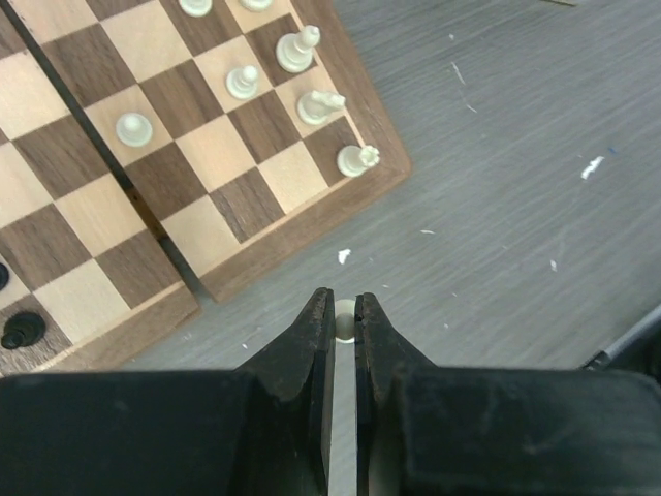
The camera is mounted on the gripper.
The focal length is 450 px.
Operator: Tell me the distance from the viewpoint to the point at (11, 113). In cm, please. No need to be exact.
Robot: 20cm
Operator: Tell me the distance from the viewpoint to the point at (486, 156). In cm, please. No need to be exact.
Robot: 32cm
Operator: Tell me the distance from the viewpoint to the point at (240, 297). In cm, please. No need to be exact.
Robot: 27cm
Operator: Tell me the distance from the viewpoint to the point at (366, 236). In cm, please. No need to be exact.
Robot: 29cm
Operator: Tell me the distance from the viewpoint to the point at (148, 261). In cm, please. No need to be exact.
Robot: 22cm
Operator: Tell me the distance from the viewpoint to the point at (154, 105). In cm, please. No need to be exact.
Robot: 22cm
